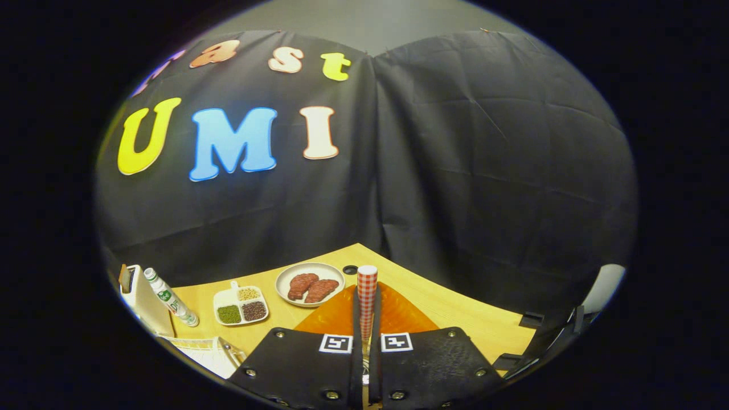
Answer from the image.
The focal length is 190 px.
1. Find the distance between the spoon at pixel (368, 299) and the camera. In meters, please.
0.114 m
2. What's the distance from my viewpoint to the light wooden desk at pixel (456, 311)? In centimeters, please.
34.8 cm
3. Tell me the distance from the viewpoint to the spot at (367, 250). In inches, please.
26.9 in
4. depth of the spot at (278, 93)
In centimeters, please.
55.7 cm
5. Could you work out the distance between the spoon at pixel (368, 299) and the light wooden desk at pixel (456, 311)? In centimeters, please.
37.2 cm
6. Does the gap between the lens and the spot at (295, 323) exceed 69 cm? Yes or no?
no
